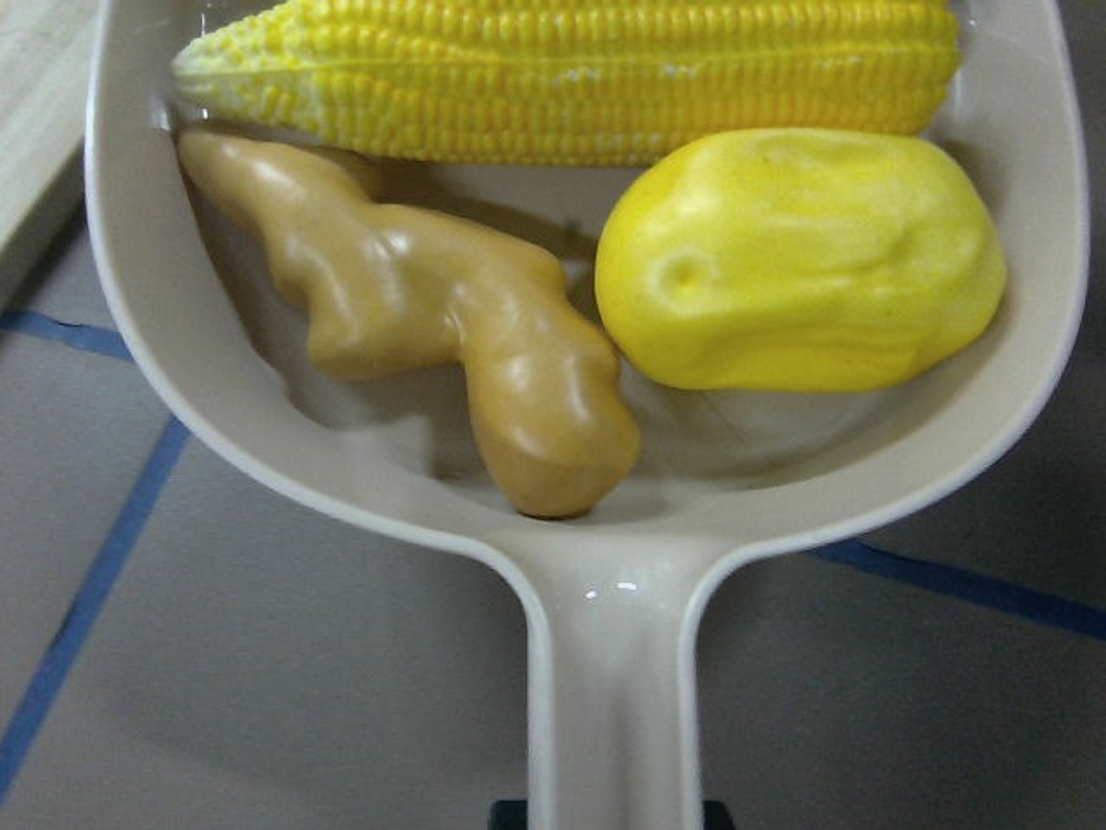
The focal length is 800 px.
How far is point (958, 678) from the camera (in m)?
0.24
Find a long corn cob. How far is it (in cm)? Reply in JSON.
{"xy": [572, 76], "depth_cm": 18.1}
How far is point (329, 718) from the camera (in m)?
0.24
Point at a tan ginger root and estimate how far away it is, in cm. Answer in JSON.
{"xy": [439, 329], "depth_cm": 18.5}
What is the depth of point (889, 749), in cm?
23.8
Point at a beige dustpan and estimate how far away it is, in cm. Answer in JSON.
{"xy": [616, 623], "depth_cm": 14.9}
